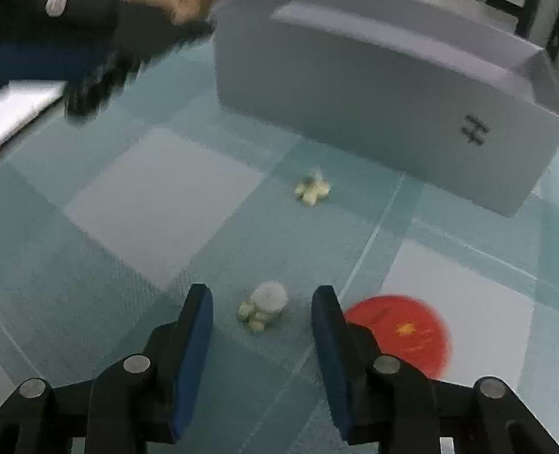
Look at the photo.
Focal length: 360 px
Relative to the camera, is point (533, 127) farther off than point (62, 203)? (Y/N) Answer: N.
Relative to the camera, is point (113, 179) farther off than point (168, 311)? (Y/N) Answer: Y.
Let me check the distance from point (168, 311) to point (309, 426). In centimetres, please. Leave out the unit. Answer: 6.5
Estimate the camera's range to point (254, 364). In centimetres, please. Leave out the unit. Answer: 11.7
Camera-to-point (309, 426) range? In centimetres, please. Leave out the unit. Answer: 10.5
